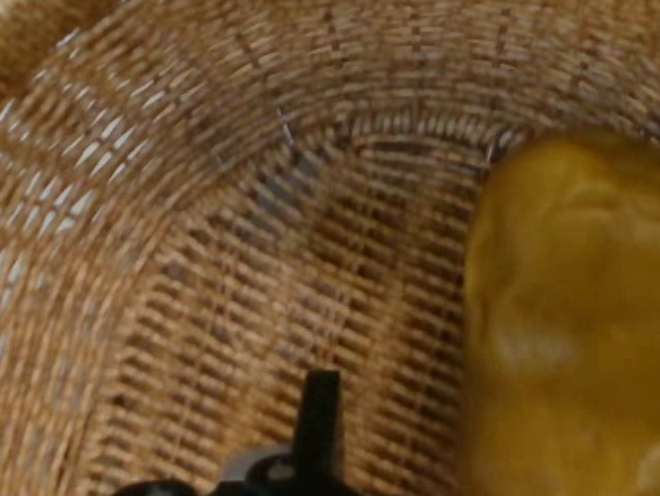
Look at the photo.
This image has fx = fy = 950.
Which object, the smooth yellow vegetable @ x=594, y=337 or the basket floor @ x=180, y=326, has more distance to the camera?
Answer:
The basket floor.
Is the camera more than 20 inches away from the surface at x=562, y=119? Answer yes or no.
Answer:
No.
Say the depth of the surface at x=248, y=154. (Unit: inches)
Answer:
10.1 inches.
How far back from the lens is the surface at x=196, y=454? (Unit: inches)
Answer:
10.4 inches.
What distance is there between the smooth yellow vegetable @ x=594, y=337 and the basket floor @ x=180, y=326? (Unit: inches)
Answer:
4.8 inches.
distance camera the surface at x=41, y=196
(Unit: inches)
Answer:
9.8 inches.
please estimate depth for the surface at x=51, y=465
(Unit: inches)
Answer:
10.6 inches.
